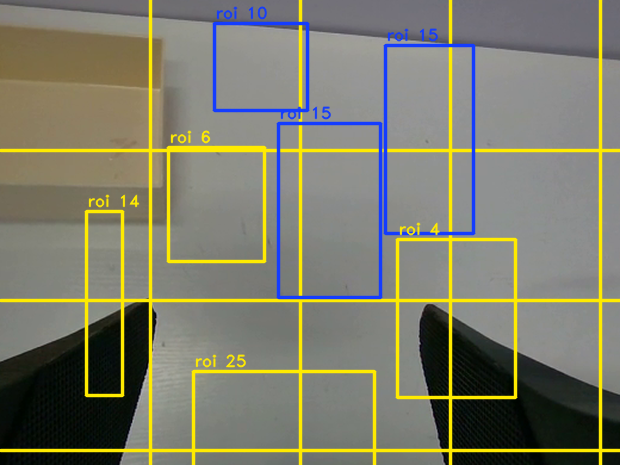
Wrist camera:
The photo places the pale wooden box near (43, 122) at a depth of 43.6 centimeters.
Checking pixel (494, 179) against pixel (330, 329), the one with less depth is pixel (330, 329).
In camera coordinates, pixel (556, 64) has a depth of 63.7 centimeters.
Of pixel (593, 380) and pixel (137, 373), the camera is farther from pixel (593, 380).
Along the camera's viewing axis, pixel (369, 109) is 53.4 centimeters out.
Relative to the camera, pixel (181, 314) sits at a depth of 40.4 centimeters.
